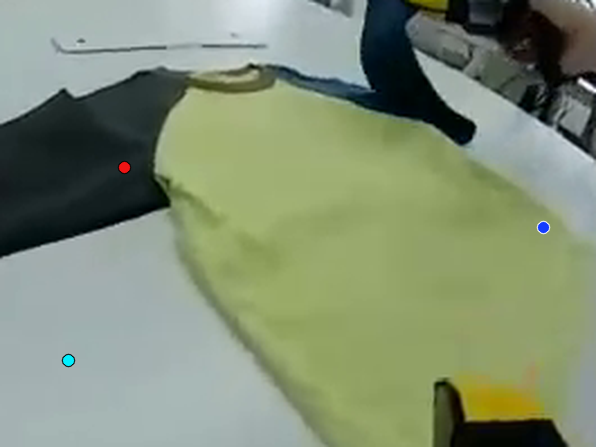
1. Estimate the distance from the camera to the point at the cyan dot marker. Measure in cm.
That's 17.3 centimeters.
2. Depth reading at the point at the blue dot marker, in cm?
Looks like 41.9 centimeters.
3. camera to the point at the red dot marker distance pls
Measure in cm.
28.7 centimeters from the camera.
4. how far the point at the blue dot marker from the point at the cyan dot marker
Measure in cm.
Around 41.7 centimeters.
